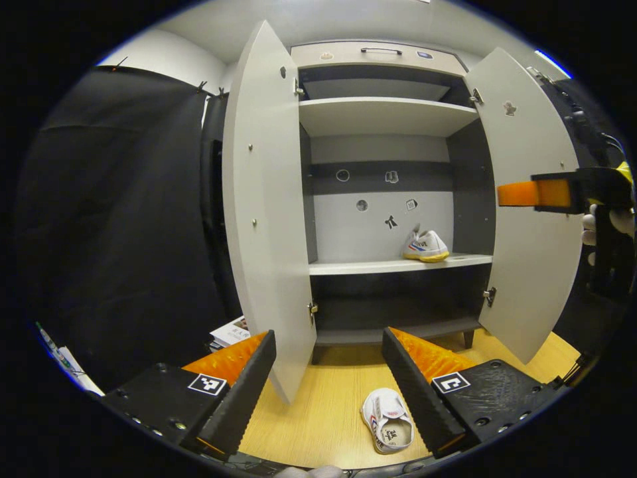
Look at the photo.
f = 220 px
The distance separating the shoe cabinet at column 384, row 116 and point column 222, row 379 is roughly 64.2 cm.
The distance separating point column 308, row 288 and point column 434, row 204 is roughly 52.8 cm.
The distance separating point column 154, row 224 and point column 257, row 356 is roughly 85.5 cm.
